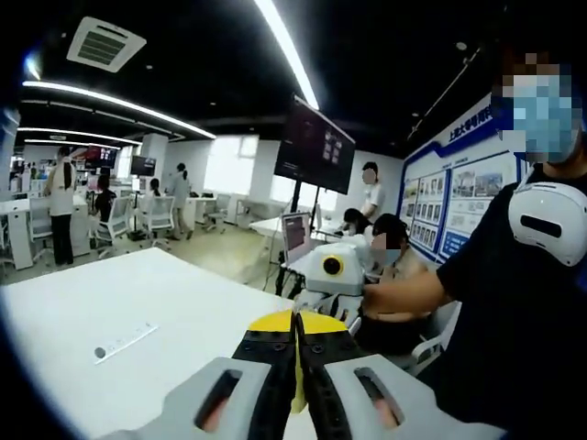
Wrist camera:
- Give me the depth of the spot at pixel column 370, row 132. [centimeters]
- about 356.4 cm
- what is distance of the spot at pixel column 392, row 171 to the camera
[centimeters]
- about 423.4 cm
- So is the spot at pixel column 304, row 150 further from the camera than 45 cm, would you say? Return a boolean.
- true
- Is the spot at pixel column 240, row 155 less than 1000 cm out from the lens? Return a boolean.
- true
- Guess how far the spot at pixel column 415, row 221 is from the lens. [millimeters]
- about 2875 mm
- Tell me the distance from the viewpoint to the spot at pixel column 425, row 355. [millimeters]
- about 644 mm
